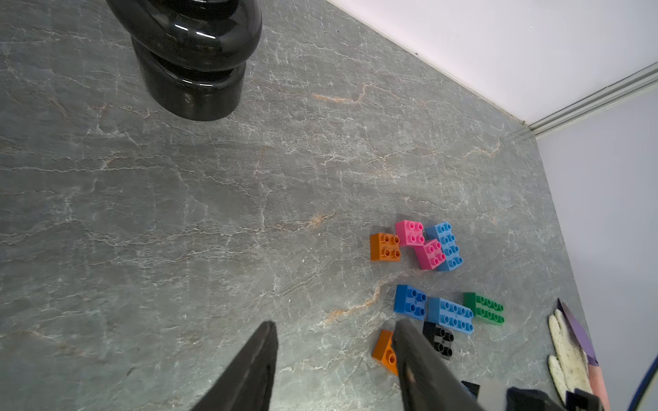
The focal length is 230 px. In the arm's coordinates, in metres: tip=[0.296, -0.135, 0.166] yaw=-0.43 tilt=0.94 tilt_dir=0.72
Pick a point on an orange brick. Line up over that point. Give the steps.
Orange brick: pixel (385, 243)
Spot straight below the gripper: (254, 311)
Offset right in the image ≈ 0.146 m
Offset up in the image ≈ 0.069 m
Image right, in the arm's axes = (cos(yaw), sin(yaw)) = (cos(-0.43), sin(-0.43)) = (0.909, -0.417)
Image up, in the arm's axes = (-sin(yaw), cos(yaw)) = (0.417, 0.909)
Move = offset right × image right + offset up × image up = 0.146 × (0.909, -0.417) + 0.069 × (0.417, 0.909) = (0.161, 0.002) m
Target = tip + move = (0.296, -0.135) + (0.161, 0.002) = (0.457, -0.133) m
Distance to move = √(0.161² + 0.002²) = 0.161 m
Lined up before moving (within 0.02 m)? 0.161 ≥ 0.02, so no
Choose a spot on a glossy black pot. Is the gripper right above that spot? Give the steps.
Glossy black pot: pixel (195, 39)
Spot straight below the gripper: (254, 311)
Offset right in the image ≈ -0.080 m
Offset up in the image ≈ 0.176 m
Image right, in the arm's axes = (cos(yaw), sin(yaw)) = (cos(-0.43), sin(-0.43)) = (0.909, -0.417)
Image up, in the arm's axes = (-sin(yaw), cos(yaw)) = (0.417, 0.909)
Move = offset right × image right + offset up × image up = -0.080 × (0.909, -0.417) + 0.176 × (0.417, 0.909) = (0.001, 0.193) m
Target = tip + move = (0.296, -0.135) + (0.001, 0.193) = (0.297, 0.058) m
Distance to move = √(0.001² + 0.193²) = 0.193 m
Lined up (within 0.02 m)? 0.193 ≥ 0.02, so no
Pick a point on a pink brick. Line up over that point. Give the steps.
Pink brick: pixel (407, 228)
Spot straight below the gripper: (254, 311)
Offset right in the image ≈ 0.189 m
Offset up in the image ≈ 0.092 m
Image right, in the arm's axes = (cos(yaw), sin(yaw)) = (cos(-0.43), sin(-0.43)) = (0.909, -0.417)
Image up, in the arm's axes = (-sin(yaw), cos(yaw)) = (0.417, 0.909)
Move = offset right × image right + offset up × image up = 0.189 × (0.909, -0.417) + 0.092 × (0.417, 0.909) = (0.210, 0.005) m
Target = tip + move = (0.296, -0.135) + (0.210, 0.005) = (0.506, -0.130) m
Distance to move = √(0.210² + 0.005²) = 0.210 m
Lined up before moving (within 0.02 m)? 0.210 ≥ 0.02, so no
